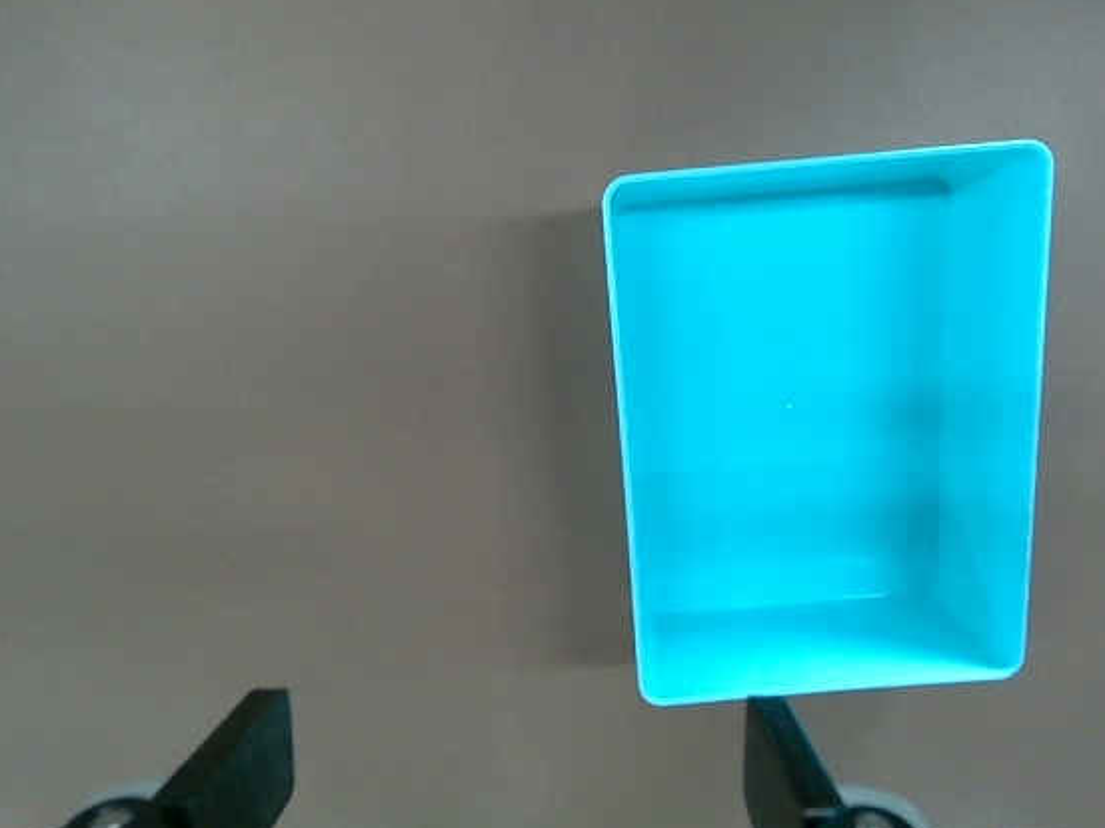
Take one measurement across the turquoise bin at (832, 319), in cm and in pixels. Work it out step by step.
Actual span: about 25.9 cm
Edge pixels: (622, 439), (1038, 408)
Apparent span = sqrt((1038 - 622)^2 + (439 - 408)^2) = 417 px
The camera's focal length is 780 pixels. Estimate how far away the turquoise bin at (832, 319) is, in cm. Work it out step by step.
Depth = focal length * actual span / apparent span = 780 * 25.9 / 417 = 48.4 cm
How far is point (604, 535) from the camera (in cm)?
56.9
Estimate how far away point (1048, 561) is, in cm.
57.1
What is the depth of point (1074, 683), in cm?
59.5
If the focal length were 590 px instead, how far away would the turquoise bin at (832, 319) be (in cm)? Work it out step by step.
Depth = focal length * actual span / apparent span = 590 * 25.9 / 417 = 36.6 cm
